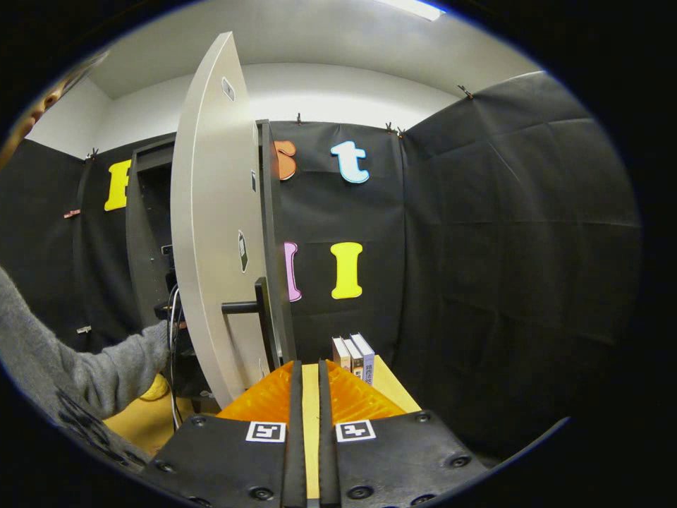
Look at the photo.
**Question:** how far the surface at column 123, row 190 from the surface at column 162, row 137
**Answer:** My estimate is 365 mm.

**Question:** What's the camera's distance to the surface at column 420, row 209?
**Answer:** Somewhere near 1013 mm.

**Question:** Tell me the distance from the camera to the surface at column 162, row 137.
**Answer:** 737 mm, roughly.

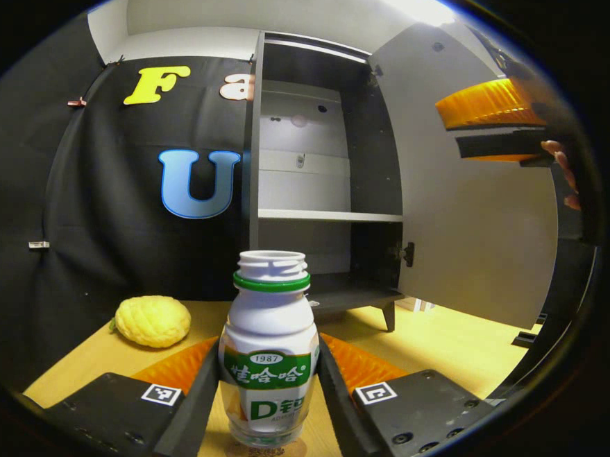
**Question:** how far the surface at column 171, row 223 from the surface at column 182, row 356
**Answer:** My estimate is 755 mm.

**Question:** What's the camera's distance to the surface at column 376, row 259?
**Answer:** Somewhere near 614 mm.

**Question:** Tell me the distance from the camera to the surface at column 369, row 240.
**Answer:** 650 mm, roughly.

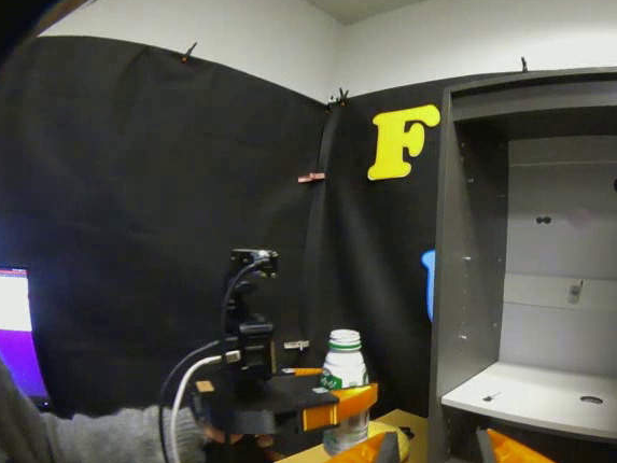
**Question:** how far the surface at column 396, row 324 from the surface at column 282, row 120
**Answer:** My estimate is 955 mm.

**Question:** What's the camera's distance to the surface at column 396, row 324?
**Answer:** Somewhere near 1045 mm.

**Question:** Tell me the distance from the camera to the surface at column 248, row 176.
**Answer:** 1211 mm, roughly.

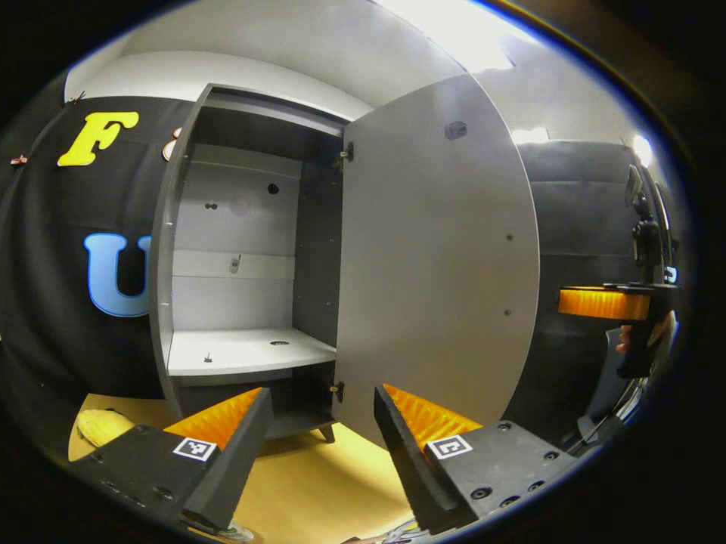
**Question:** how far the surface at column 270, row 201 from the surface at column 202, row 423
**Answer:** My estimate is 696 mm.

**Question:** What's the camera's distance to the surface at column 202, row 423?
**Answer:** Somewhere near 76 mm.

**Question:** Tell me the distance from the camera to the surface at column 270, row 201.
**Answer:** 657 mm, roughly.

